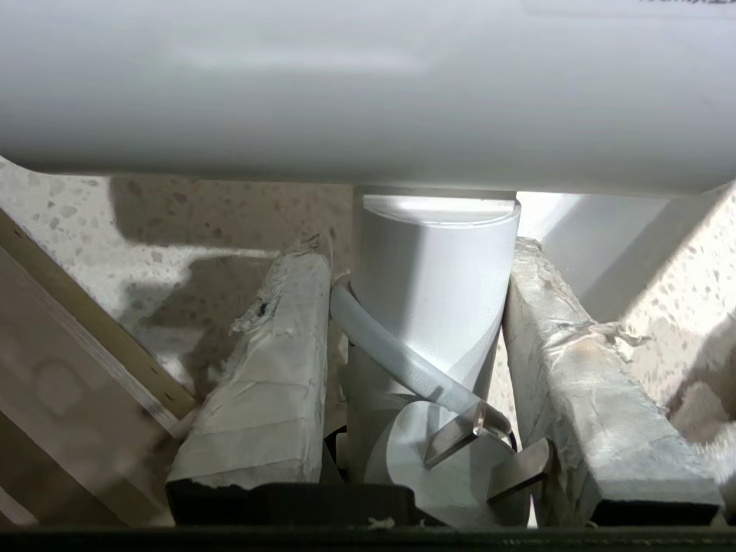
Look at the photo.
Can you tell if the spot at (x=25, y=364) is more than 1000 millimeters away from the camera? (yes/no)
No
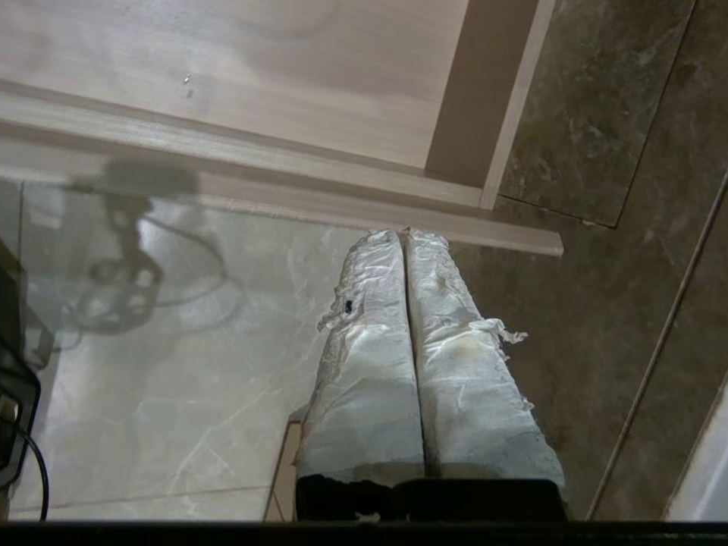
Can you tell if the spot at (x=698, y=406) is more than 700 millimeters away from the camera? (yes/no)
No
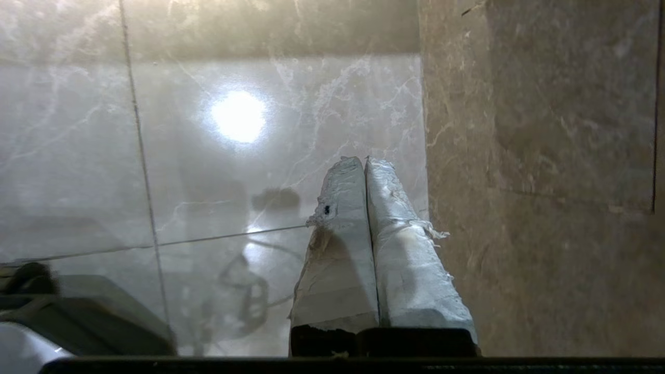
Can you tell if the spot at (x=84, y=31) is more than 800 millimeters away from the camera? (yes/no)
No
